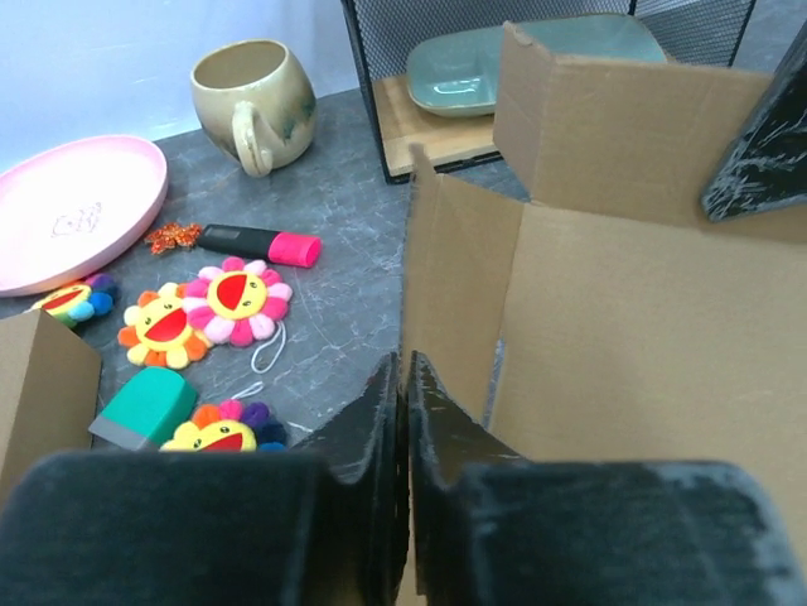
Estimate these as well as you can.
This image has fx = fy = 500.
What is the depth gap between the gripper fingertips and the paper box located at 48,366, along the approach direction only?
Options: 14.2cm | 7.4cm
7.4cm
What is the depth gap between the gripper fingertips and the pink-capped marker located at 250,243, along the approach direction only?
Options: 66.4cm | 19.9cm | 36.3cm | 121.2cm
19.9cm
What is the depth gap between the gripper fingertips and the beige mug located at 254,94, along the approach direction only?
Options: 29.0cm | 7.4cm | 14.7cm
29.0cm
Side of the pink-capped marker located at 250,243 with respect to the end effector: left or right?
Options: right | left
left
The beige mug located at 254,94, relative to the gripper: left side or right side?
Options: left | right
left
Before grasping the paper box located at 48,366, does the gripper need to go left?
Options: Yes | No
Yes
